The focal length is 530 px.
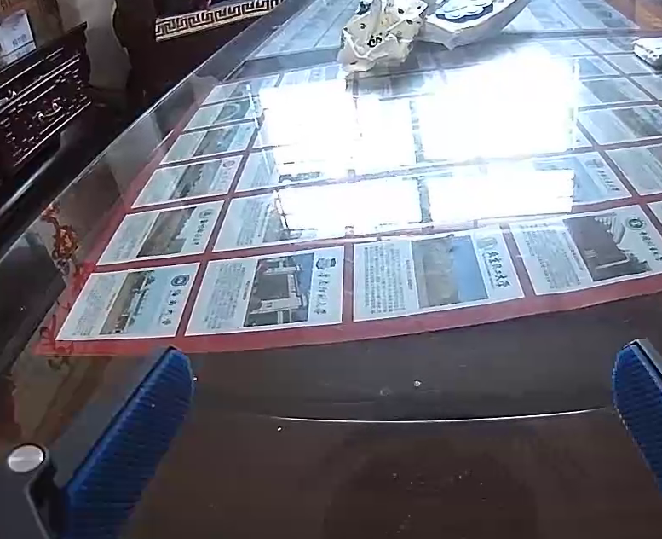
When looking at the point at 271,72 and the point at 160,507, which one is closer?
the point at 160,507

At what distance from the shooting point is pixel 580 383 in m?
0.23

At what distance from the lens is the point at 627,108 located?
429mm

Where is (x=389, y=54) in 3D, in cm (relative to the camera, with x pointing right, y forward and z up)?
(6.6, 58.5, 25.5)

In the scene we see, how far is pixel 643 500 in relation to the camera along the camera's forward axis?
17.1cm

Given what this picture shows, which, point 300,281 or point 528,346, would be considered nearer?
point 528,346

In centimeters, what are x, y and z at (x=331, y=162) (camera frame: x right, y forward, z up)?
(-0.1, 44.6, 9.1)

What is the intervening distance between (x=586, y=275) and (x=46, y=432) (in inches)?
12.85

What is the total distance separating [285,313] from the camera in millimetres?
309

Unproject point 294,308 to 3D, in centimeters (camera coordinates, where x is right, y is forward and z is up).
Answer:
(-2.2, 31.0, -2.3)

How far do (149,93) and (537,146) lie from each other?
1.89 metres

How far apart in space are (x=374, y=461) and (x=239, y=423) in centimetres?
7.1

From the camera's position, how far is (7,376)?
11.94 inches

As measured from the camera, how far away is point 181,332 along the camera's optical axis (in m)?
0.31

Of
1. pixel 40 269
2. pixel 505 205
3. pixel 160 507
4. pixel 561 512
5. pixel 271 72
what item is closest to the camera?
pixel 561 512

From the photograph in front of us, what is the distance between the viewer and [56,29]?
83.02 inches

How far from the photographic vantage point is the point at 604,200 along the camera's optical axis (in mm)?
329

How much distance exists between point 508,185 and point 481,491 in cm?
24.1

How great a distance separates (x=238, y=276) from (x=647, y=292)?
25.2 centimetres

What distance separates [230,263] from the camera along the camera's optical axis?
14.04 inches

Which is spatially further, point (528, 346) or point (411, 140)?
point (411, 140)

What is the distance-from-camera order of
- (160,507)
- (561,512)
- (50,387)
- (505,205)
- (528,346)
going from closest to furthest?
(561,512), (160,507), (528,346), (50,387), (505,205)

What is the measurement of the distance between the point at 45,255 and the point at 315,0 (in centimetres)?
96.5
